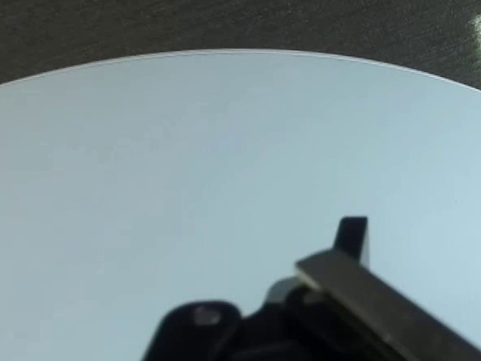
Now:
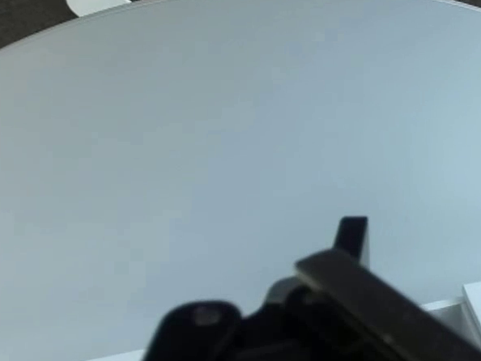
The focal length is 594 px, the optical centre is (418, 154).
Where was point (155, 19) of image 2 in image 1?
[61, 93]
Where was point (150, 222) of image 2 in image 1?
[54, 334]
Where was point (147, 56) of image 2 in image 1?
[52, 136]
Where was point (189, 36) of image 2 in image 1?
[100, 112]
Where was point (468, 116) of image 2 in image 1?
[428, 197]
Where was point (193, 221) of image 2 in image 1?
[106, 330]
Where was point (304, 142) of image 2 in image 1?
[239, 231]
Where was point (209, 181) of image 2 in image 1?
[126, 281]
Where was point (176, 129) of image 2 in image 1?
[86, 219]
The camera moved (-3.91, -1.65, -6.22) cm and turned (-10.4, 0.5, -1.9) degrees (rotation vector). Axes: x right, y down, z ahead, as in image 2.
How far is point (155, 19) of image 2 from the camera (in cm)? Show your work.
Same point in image 1: (61, 93)
Lens distortion: small
Corrected for the turn = (61, 93) rotated by (10.4, -0.5, 1.9) degrees = (44, -33)
Disparity in x = 44 - 155 = -111 px
Pixels from centre = 44 - 418 = -374 px
Depth = (focal length · move right - pixels from centre · move ahead) / disparity = (594 · (-3.91) - (-374) · (-6.22)) / (-111) = (-2322.54 - 2326.28) / (-111) = -4648.82 / (-111) = 41.9 cm
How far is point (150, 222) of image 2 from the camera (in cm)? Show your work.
Same point in image 1: (54, 334)
Lens distortion: small
Corrected for the turn = (54, 334) rotated by (10.4, -0.5, 1.9) degrees = (56, 210)
Disparity in x = 56 - 150 = -94 px
Pixels from centre = 56 - 418 = -362 px
Depth = (focal length · move right - pixels from centre · move ahead) / disparity = (594 · (-3.91) - (-362) · (-6.22)) / (-94) = (-2322.54 - 2251.64) / (-94) = -4574.18 / (-94) = 48.7 cm
